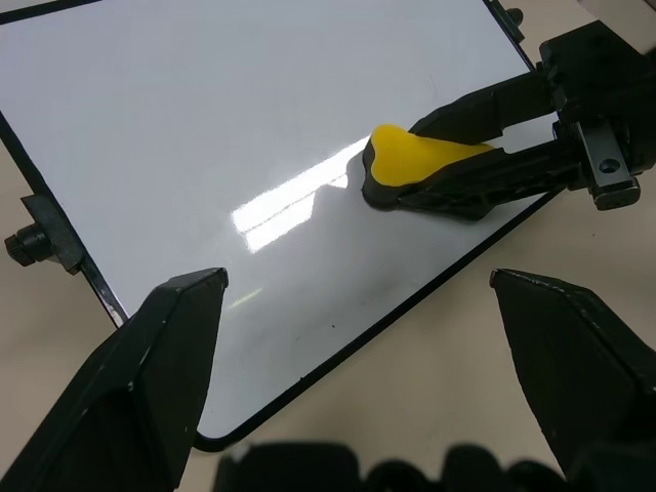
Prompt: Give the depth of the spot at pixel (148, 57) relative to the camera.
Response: approx. 17.6 cm

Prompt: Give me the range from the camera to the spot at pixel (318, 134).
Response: approx. 19.7 cm

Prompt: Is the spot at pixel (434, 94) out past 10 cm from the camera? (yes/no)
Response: yes

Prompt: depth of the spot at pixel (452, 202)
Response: approx. 18.4 cm

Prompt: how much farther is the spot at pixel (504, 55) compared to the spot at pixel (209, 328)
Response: approx. 15.6 cm

